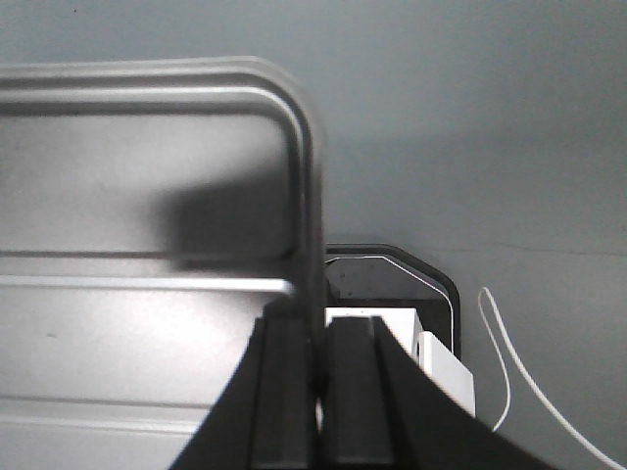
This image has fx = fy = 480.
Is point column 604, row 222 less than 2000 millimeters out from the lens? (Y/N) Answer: Y
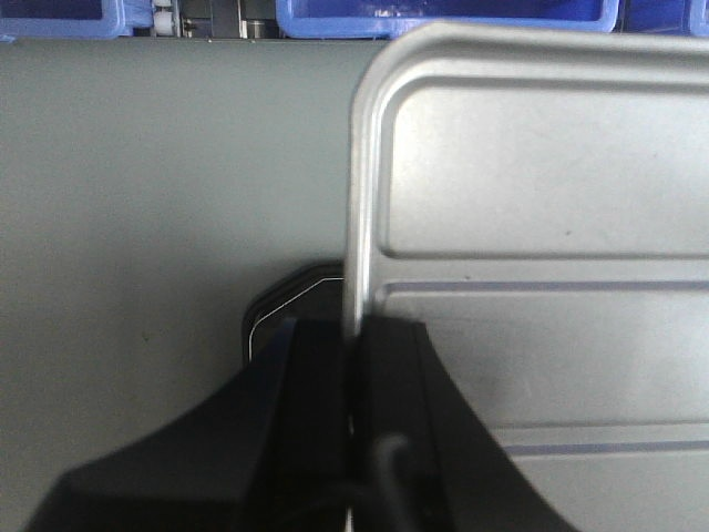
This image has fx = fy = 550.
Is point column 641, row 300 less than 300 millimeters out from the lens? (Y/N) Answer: Y
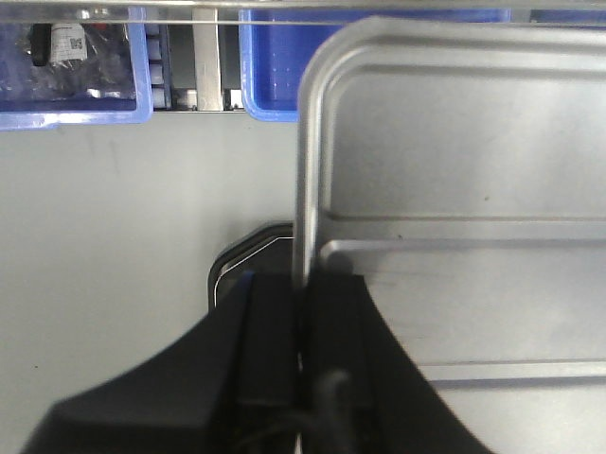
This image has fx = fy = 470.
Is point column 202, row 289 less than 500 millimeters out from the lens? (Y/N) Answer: N
